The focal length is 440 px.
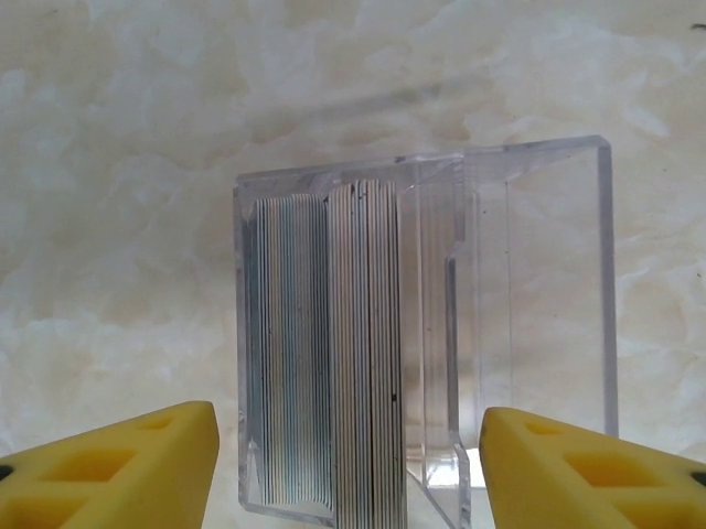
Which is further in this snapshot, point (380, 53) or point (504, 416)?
point (380, 53)

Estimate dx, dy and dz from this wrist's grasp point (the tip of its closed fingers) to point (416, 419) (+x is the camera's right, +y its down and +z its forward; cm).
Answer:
(2.7, 2.4, 7.4)

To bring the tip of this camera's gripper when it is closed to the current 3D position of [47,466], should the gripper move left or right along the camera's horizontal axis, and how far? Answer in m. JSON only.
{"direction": "left", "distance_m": 0.046}

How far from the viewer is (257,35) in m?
0.18

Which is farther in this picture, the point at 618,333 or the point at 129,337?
the point at 129,337

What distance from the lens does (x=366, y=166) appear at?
172 mm

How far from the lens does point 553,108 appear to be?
0.16 metres

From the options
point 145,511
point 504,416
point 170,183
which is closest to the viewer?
point 145,511

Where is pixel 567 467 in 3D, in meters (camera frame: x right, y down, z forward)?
(0.034, 0.031, 0.066)

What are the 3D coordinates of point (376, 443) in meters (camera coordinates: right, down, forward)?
(0.007, 0.042, 0.103)

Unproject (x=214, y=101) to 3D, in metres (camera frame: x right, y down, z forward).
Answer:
(-0.055, -0.070, 0.183)

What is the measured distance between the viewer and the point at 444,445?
0.544ft

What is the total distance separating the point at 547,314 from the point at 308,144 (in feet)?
0.37

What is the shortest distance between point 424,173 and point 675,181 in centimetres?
9.0

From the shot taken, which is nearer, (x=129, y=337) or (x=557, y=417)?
(x=557, y=417)

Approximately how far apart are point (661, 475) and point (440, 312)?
0.10m

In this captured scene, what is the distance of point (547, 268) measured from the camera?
16.1 centimetres

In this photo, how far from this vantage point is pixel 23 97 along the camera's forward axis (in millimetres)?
198

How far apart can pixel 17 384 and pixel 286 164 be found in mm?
159

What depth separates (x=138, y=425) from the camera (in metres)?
0.08

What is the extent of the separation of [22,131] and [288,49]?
0.13 m

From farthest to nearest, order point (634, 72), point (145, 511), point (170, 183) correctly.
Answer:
point (170, 183) > point (634, 72) > point (145, 511)

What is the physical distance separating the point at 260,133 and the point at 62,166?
0.310 ft

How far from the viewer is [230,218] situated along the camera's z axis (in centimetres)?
18.1

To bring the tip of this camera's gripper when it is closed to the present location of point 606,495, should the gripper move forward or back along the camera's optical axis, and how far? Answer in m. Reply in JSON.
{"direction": "back", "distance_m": 0.035}

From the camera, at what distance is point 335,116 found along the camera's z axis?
0.572 ft

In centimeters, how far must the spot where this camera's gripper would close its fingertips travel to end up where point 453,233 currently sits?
9.6
